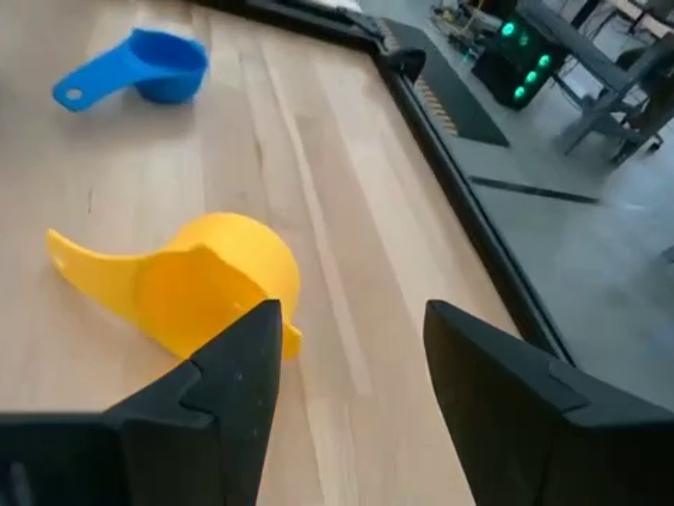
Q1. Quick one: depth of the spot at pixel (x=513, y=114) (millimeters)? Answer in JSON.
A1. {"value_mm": 3399}

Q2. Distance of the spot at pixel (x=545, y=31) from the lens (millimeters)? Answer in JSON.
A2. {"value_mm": 3345}

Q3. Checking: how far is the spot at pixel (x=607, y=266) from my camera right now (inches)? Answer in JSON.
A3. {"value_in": 97.9}

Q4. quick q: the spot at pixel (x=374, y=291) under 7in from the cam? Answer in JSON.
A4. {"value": false}

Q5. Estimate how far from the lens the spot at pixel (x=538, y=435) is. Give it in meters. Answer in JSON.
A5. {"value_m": 0.066}

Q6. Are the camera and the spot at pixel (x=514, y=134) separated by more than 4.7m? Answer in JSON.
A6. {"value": false}

